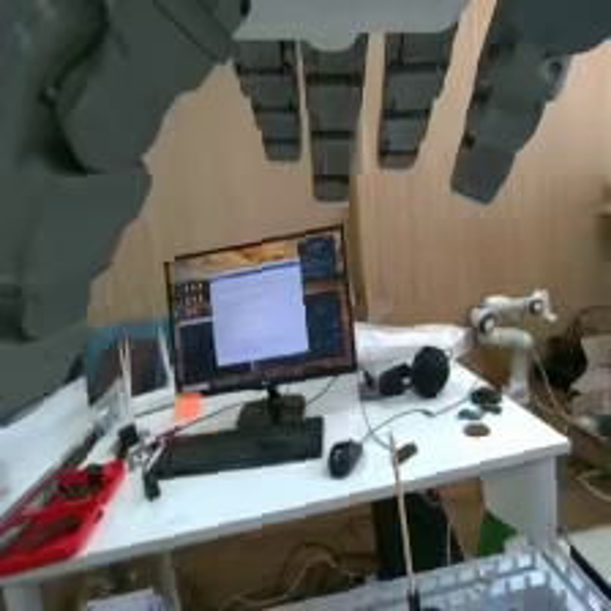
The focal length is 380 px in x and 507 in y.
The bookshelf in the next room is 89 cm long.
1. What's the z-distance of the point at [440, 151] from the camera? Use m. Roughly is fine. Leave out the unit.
2.5
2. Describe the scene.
A white desk stands in front of a pale wooden wall, with a lit monitor, a keyboard, a mouse and headphones on it. A red tray of items sits at the left end, and a white robot arm is visible to the right. Dark grey robotic fingers hang into view from the top and left.
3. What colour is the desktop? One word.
White
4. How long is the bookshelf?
89 cm
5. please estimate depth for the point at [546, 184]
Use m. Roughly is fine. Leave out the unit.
2.6
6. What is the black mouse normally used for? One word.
Pointing
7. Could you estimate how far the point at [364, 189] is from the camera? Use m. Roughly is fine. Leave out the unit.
2.4
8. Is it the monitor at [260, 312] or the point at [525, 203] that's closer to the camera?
monitor at [260, 312]
